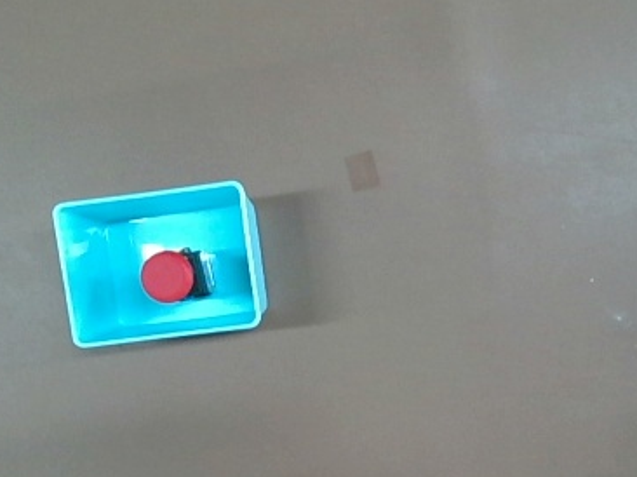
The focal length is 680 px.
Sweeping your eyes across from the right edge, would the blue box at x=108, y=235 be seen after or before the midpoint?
after
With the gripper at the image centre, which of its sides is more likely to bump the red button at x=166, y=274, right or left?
left
